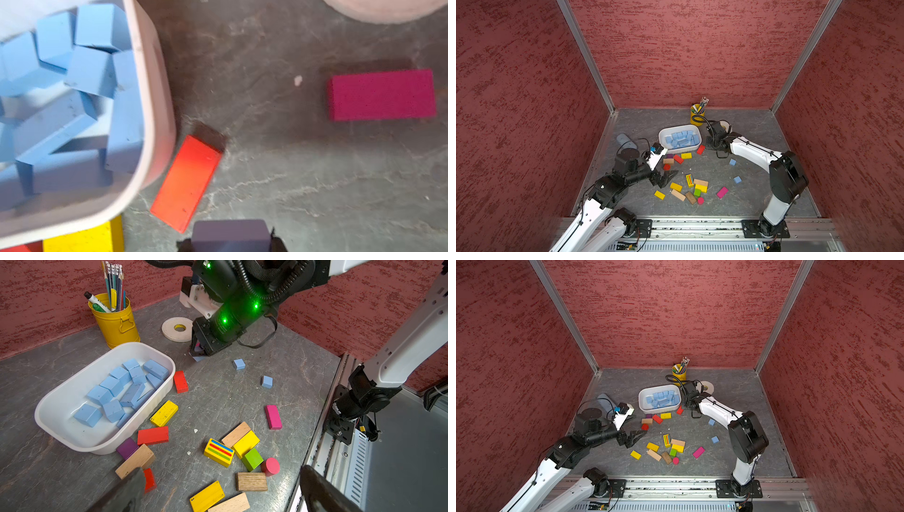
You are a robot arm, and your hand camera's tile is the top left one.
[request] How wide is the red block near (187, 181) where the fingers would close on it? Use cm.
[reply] approx. 2.9 cm
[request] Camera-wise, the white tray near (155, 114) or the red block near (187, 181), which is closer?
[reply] the white tray
